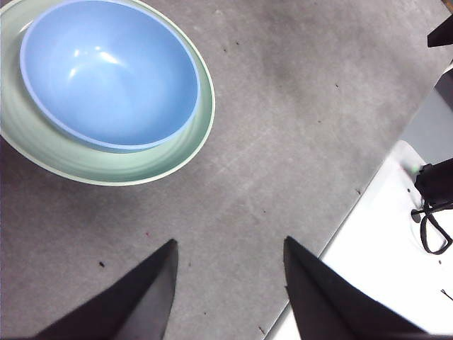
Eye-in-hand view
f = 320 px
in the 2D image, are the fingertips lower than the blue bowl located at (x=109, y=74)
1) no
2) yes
2
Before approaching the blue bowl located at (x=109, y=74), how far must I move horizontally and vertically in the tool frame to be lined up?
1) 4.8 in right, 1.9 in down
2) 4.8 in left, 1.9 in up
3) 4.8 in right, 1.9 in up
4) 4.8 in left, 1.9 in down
2
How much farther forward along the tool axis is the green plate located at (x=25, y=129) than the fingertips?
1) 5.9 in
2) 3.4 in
1
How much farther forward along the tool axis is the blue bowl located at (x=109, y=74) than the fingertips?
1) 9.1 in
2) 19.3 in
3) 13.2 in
1
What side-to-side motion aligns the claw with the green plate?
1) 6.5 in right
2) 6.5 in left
2
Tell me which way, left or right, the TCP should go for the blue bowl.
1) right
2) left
2
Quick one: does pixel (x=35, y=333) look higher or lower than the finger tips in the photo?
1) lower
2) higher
1
